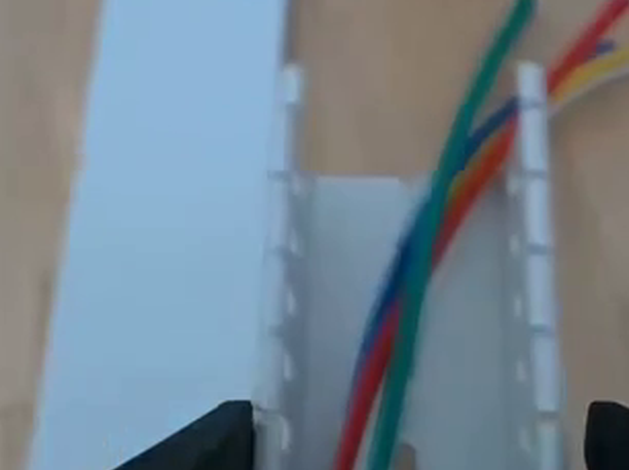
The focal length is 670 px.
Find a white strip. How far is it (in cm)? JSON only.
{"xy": [153, 343], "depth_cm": 16.1}
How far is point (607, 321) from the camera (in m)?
0.158
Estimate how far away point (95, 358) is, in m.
0.161
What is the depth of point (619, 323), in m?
0.158
